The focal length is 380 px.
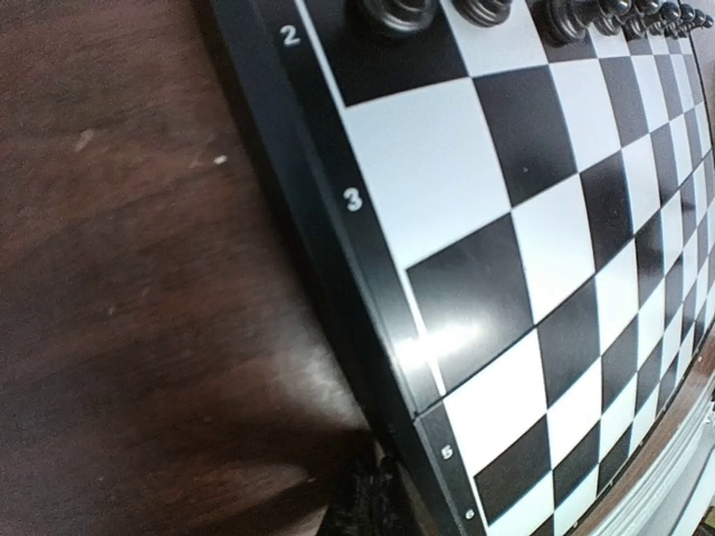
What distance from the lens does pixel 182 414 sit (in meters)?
0.070

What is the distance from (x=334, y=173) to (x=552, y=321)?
71 millimetres

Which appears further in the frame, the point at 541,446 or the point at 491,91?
the point at 541,446

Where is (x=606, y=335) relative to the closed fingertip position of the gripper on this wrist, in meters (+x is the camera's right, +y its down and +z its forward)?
(0.082, -0.033, 0.019)

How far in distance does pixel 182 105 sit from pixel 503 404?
0.335 feet

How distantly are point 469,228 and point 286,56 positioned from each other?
0.049 metres

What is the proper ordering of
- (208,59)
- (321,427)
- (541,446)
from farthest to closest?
1. (541,446)
2. (321,427)
3. (208,59)

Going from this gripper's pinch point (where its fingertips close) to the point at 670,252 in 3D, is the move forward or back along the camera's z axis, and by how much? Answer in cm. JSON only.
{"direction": "forward", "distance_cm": 4.2}

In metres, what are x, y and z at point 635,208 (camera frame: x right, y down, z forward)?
(0.097, -0.026, 0.111)

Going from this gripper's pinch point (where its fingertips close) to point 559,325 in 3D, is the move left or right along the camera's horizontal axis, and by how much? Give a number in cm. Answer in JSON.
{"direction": "right", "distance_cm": 5.3}

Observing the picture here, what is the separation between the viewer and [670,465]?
0.281 metres

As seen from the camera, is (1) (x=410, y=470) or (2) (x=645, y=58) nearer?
(1) (x=410, y=470)

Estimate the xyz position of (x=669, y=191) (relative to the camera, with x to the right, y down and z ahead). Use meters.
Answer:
(0.135, -0.039, 0.128)

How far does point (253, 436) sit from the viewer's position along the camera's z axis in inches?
3.05

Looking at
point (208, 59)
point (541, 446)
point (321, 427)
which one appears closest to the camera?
point (208, 59)

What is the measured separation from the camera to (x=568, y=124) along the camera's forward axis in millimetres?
88

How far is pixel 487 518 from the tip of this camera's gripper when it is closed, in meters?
0.045

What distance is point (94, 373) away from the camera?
0.200 ft

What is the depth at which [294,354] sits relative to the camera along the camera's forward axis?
0.259ft

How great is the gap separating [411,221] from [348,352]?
0.029 metres

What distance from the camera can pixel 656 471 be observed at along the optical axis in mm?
253

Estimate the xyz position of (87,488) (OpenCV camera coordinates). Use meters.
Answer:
(-0.064, 0.048, 0.061)

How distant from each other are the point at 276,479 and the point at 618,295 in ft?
0.401

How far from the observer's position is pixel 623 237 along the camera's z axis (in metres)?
0.109

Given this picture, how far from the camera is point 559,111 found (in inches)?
3.35

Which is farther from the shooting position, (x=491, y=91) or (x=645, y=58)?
(x=645, y=58)
